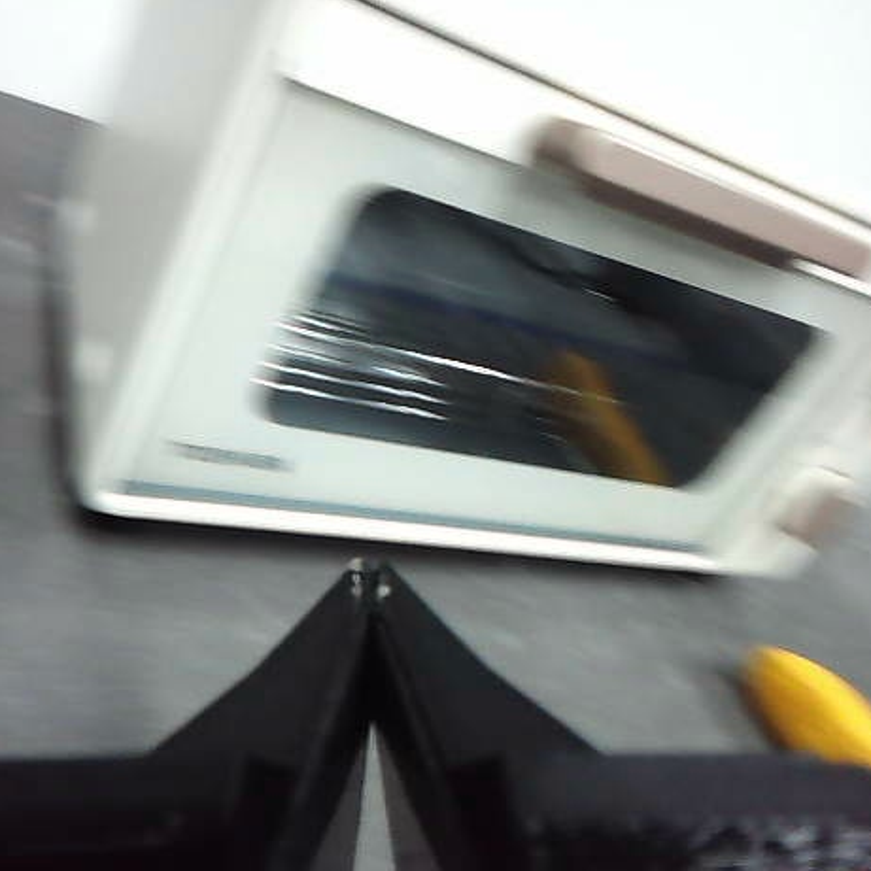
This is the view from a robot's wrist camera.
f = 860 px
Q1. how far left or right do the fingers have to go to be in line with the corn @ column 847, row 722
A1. Just about 19.3 centimeters right.

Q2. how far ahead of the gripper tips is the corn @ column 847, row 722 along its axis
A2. Approx. 18.0 centimeters.

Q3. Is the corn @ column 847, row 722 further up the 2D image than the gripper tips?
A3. No.

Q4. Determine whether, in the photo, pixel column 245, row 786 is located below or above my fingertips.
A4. Pixel column 245, row 786 appears below the fingertips in the photo.

